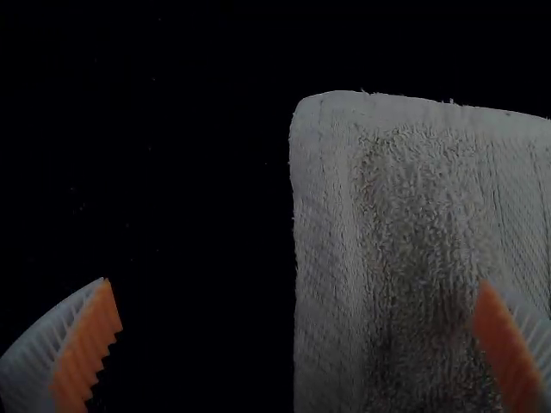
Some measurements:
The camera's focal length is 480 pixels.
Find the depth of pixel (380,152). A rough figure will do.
5 inches
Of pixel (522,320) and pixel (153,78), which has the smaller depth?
Pixel (522,320)
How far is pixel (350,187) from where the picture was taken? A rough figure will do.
5 inches
